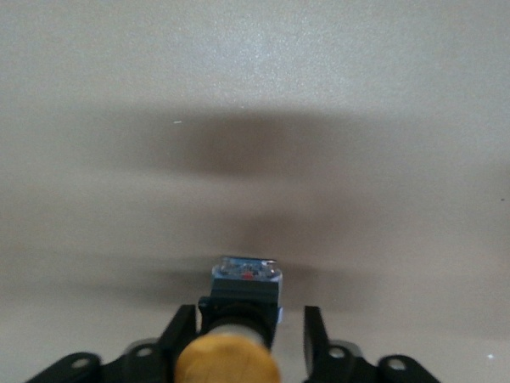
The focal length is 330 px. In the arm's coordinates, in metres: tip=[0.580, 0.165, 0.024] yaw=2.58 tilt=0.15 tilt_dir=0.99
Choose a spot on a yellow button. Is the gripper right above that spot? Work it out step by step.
Yellow button: at (227, 372)
Where the gripper would land: (254, 293)
Error right in the picture ≈ -0.005 m
Error up in the picture ≈ 0.019 m (measured in the arm's xy plane; from this camera angle, the point appears below the landing spot)
Picture right, in the arm's axes = (cos(yaw), sin(yaw)) = (cos(2.58), sin(2.58)) = (-0.846, 0.533)
Picture up, in the arm's axes = (-sin(yaw), cos(yaw)) = (-0.533, -0.846)
Move = error right × picture right + error up × picture up = -0.005 × (-0.846, 0.533) + 0.019 × (-0.533, -0.846) = (-0.006, -0.019) m
Target = tip + move = (0.580, 0.165) + (-0.006, -0.019) = (0.574, 0.146) m
Length of the move = √((-0.006)² + (-0.019)²) = 0.01992 m
Lined up (within 0.02 m)? 0.01992 < 0.02, so yes
